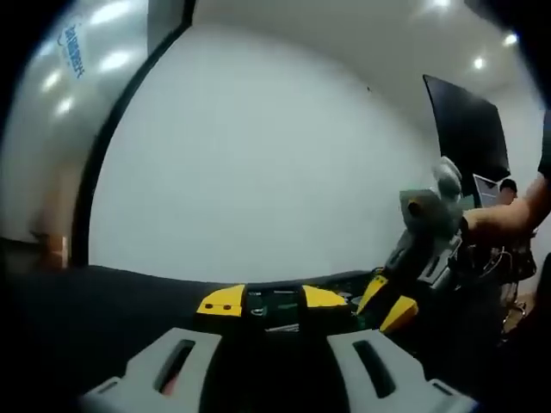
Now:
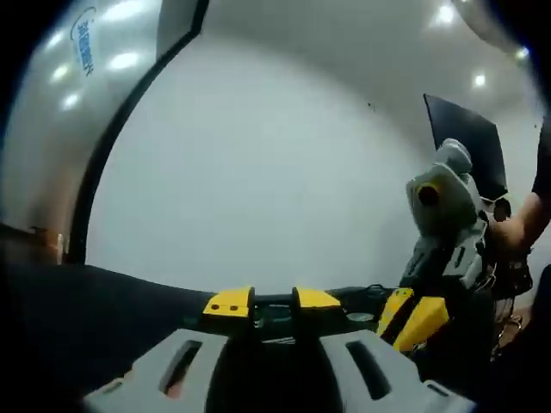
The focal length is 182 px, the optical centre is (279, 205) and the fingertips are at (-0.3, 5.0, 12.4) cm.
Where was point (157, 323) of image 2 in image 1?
[156, 319]
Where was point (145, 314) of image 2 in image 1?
[142, 308]
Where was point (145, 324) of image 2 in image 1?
[142, 318]
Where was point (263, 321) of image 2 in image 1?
[267, 308]
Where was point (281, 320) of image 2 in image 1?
[285, 307]
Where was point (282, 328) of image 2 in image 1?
[287, 315]
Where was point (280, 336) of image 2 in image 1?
[285, 324]
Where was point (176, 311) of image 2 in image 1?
[174, 305]
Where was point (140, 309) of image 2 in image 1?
[138, 303]
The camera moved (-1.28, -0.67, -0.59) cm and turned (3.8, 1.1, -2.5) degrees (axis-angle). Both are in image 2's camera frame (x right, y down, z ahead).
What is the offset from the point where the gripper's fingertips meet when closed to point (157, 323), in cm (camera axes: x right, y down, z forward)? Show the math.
Same point in image 1: (156, 319)
Lens distortion: too large to triangulate
Estimated depth: about 16.5 cm
Right of the camera: about -16.3 cm
Down from the camera: about 15.9 cm
Offset = (right, down, depth) - fingertips = (-16.3, 15.9, 16.5) - (-0.3, 5.0, 12.4) = (-16.0, 10.9, 4.1) cm
Would the fingertips close on that exact spot? no
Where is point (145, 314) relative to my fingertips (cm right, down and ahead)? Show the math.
Same point in image 1: (142, 308)
Lens distortion: too large to triangulate
Estimated depth: about 17.9 cm
Right of the camera: about -20.0 cm
Down from the camera: about 16.3 cm
Offset = (right, down, depth) - fingertips = (-20.0, 16.3, 17.9) - (-0.3, 5.0, 12.4) = (-19.7, 11.3, 5.5) cm
Would the fingertips close on that exact spot? no
